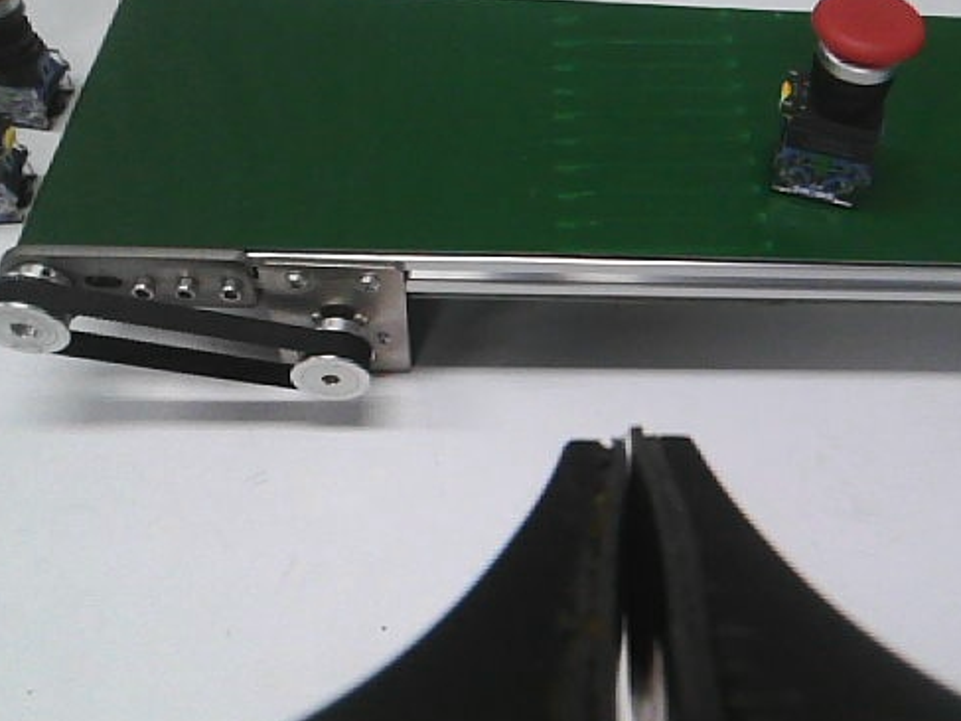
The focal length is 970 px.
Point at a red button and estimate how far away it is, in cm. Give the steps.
Position in the image: (865, 26)
Opposite edges: (813, 27), (924, 27)
Size in pixels = 924 - 813 = 111 px
Actual size: about 3.9 cm
Depth = focal length * actual size / size in pixels = 970 * 3.9 / 111 = 34.1 cm
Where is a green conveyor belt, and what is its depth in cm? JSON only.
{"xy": [259, 117], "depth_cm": 37.3}
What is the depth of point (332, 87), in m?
0.387
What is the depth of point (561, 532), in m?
0.095
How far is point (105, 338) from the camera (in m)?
0.333
